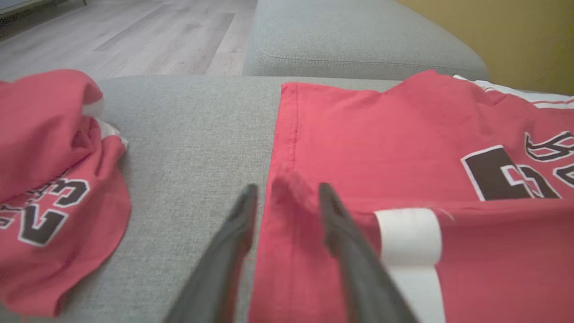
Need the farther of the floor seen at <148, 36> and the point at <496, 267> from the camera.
The floor seen at <148, 36>.

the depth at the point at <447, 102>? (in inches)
Roughly 7.4 in.

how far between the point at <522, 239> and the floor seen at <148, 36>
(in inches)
Roughly 75.0 in.

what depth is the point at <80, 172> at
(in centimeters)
Roughly 11.7 cm.

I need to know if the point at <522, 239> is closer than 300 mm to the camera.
Yes.

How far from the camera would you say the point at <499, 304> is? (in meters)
Roughly 0.104 m.

